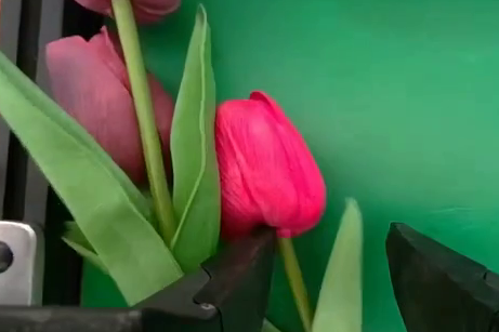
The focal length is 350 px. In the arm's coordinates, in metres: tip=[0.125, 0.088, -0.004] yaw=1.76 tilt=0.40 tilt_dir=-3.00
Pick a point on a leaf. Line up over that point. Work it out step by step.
Leaf: pixel (194, 162)
Going straight down, the gripper lands at: (315, 232)
Gap right in the picture ≈ -0.036 m
Gap up in the picture ≈ 0.022 m
Picture right, in the arm's axes = (cos(yaw), sin(yaw)) = (cos(1.76), sin(1.76)) = (-0.188, 0.982)
Picture up, in the arm's axes = (-sin(yaw), cos(yaw)) = (-0.982, -0.188)
Move = gap right * picture right + gap up * picture up = -0.036 * (-0.188, 0.982) + 0.022 * (-0.982, -0.188) = (-0.015, -0.039) m
Goal = tip + move = (0.125, 0.088) + (-0.015, -0.039) = (0.110, 0.049) m
Length of the move = sqrt((-0.015)^2 + (-0.039)^2) = 0.042 m
Already lined up (within 0.02 m)? 0.042 >= 0.02, so no
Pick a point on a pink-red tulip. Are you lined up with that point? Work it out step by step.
Pink-red tulip: pixel (268, 169)
Going straight down, the gripper lands at: (315, 232)
Gap right in the picture ≈ -0.015 m
Gap up in the picture ≈ 0.020 m
Picture right, in the arm's axes = (cos(yaw), sin(yaw)) = (cos(1.76), sin(1.76)) = (-0.188, 0.982)
Picture up, in the arm's axes = (-sin(yaw), cos(yaw)) = (-0.982, -0.188)
Move = gap right * picture right + gap up * picture up = -0.015 * (-0.188, 0.982) + 0.020 * (-0.982, -0.188) = (-0.017, -0.018) m
Goal = tip + move = (0.125, 0.088) + (-0.017, -0.018) = (0.108, 0.070) m
Length of the move = sqrt((-0.017)^2 + (-0.018)^2) = 0.025 m
Lined up (within 0.02 m)? 0.025 >= 0.02, so no
